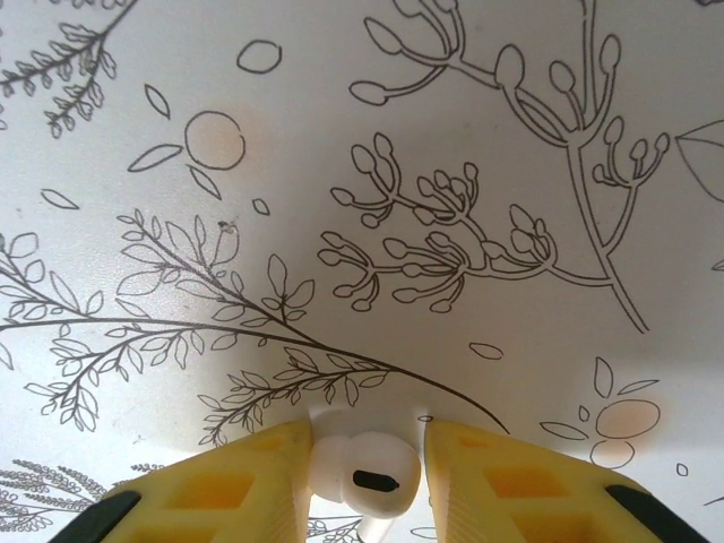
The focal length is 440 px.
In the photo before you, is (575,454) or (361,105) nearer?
(361,105)

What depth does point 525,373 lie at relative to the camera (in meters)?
0.085

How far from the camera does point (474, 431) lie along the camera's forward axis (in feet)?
0.272

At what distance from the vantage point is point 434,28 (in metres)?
0.059

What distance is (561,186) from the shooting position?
6.9 centimetres

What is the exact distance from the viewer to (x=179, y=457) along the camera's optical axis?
3.75 inches

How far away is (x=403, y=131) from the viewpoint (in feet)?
0.214

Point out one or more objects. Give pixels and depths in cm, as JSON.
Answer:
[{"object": "white earbud", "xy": [339, 453], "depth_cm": 8.8}]

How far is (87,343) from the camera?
8.2 centimetres

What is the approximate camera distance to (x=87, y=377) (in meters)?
0.086

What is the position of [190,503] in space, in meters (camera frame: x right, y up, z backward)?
(-0.026, -0.035, -0.066)

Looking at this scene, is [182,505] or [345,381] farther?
[345,381]

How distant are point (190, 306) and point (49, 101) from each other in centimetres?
3.7

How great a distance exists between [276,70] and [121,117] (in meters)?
0.024

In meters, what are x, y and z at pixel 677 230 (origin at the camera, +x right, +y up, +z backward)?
(0.051, 0.007, -0.072)

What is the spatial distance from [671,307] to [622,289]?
1.0cm

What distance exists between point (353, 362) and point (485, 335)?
25 millimetres
